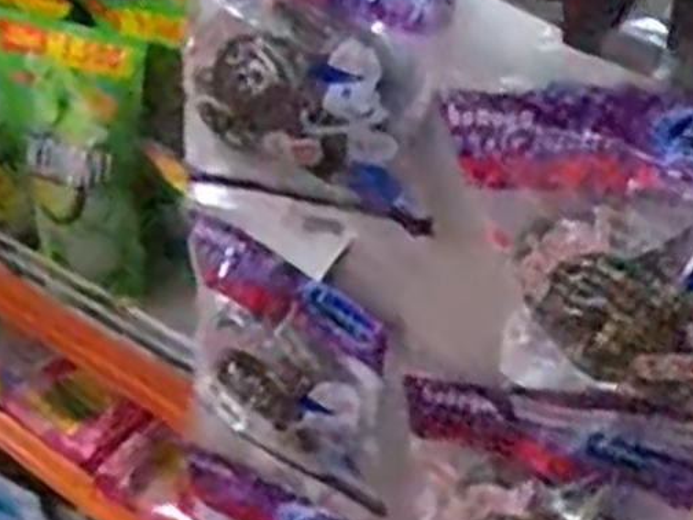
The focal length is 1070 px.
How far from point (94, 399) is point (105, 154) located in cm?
30.0

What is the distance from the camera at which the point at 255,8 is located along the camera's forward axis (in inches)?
11.84

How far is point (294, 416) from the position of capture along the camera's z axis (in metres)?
0.382

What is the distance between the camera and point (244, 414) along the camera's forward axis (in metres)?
0.395

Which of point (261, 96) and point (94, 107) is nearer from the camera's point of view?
point (261, 96)

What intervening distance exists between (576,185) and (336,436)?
0.528 feet

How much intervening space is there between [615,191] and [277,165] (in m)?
0.104

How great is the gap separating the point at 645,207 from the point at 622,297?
22mm

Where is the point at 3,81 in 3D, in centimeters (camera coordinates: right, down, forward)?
(-21.6, -11.2, 67.9)

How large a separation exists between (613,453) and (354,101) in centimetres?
13.5

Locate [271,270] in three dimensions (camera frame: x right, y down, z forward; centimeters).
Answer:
(-2.6, 0.3, 37.1)

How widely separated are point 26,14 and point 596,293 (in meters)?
0.495

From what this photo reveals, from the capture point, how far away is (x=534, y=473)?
337 millimetres

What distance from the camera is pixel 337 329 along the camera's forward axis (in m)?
0.362

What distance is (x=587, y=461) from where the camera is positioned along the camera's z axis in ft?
1.084

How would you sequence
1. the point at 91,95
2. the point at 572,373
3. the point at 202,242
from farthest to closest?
the point at 91,95, the point at 202,242, the point at 572,373

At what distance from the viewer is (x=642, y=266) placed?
247 mm

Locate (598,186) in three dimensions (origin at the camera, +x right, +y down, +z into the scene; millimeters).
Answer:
(60, -18, 254)

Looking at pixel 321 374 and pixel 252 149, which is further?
pixel 321 374

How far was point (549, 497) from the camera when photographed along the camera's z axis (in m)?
0.338

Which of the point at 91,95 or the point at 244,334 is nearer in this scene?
the point at 244,334

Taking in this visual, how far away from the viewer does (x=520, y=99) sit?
0.864 ft

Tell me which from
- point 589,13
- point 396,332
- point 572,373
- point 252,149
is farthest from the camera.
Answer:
point 396,332
